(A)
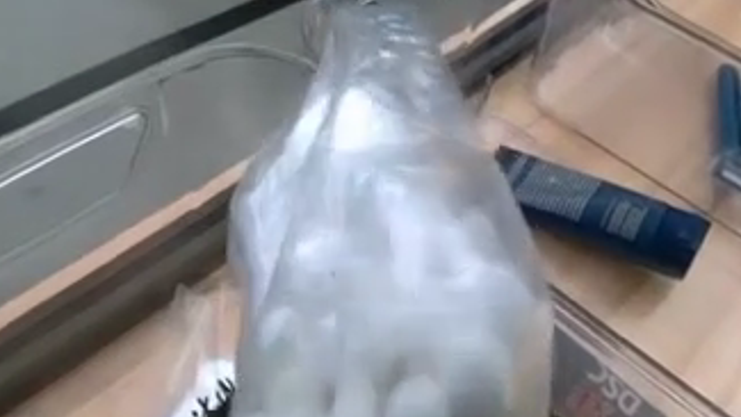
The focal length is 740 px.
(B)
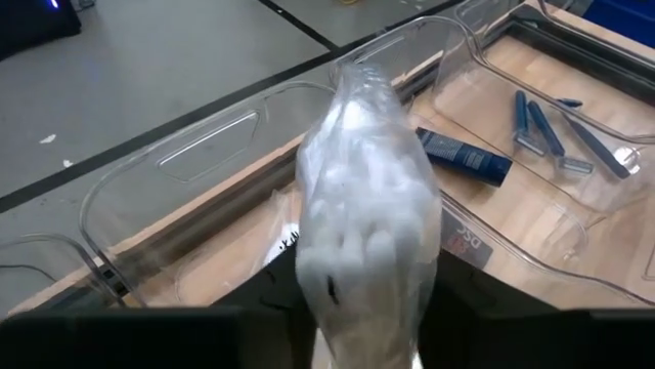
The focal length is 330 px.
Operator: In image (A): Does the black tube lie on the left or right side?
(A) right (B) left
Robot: (A) right
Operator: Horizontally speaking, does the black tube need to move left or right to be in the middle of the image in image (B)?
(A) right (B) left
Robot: (B) left
